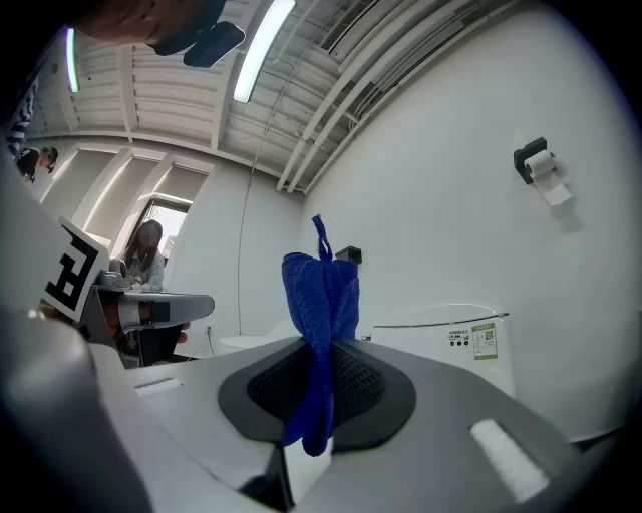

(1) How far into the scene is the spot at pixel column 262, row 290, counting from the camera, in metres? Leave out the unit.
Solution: 1.69
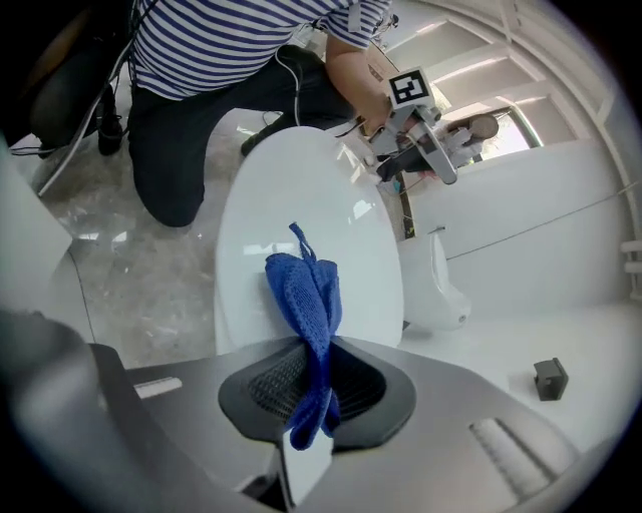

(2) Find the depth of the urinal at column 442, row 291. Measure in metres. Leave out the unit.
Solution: 0.75
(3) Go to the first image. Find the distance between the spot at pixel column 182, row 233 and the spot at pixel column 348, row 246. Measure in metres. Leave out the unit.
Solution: 1.82
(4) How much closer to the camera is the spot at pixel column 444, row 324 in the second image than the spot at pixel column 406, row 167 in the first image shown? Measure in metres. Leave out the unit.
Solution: 0.12
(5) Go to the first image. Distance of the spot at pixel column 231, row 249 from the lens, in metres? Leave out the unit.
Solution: 1.65
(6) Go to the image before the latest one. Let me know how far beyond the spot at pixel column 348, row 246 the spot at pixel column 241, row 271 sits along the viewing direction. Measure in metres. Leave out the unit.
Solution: 0.45
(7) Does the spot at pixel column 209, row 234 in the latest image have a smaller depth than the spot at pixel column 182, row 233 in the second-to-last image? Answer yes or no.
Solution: Yes.
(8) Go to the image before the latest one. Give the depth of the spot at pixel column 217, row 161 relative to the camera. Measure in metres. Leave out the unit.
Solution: 1.77
